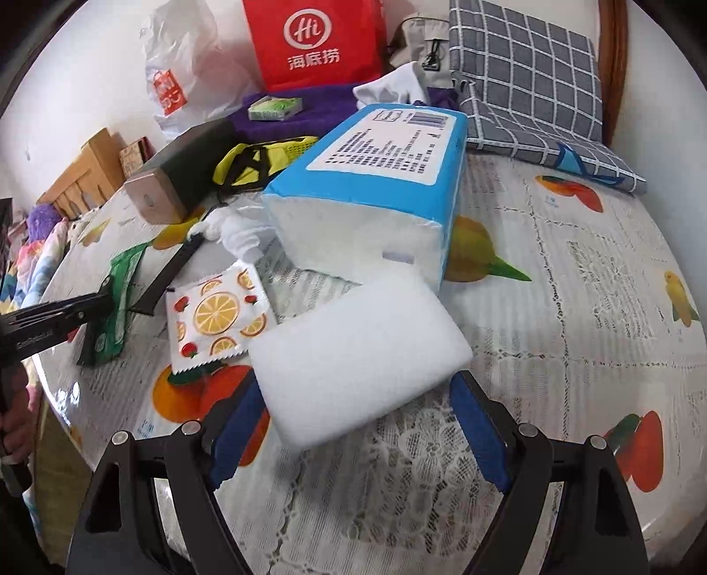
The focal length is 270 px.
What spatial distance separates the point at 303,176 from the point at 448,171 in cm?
6.9

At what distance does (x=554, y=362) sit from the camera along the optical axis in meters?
0.114

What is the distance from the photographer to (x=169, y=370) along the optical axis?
0.132 m

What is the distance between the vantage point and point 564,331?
0.400 ft

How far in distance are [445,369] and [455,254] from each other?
3.47 inches

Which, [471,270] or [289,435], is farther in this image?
[471,270]

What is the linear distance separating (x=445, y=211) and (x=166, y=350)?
0.176 meters

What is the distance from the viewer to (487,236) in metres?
0.167

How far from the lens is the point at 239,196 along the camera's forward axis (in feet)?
0.749

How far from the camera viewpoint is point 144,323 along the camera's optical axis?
0.504 ft

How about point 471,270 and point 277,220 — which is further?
point 471,270

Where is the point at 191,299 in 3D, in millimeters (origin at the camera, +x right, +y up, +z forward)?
(-101, 1, 142)

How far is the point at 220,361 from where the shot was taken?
5.24 inches

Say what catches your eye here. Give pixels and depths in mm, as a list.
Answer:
- blue tissue pack [376,177]: 111 mm
- fruit-print tablecloth [575,310]: 128 mm
- white sponge block [358,350]: 101 mm
- orange-print sachet [212,319]: 136 mm

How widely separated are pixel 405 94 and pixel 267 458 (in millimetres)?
334

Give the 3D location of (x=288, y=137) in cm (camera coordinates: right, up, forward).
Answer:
(-7.5, 17.2, 24.4)

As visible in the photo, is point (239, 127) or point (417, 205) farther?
point (239, 127)

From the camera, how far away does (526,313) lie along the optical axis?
13.2cm
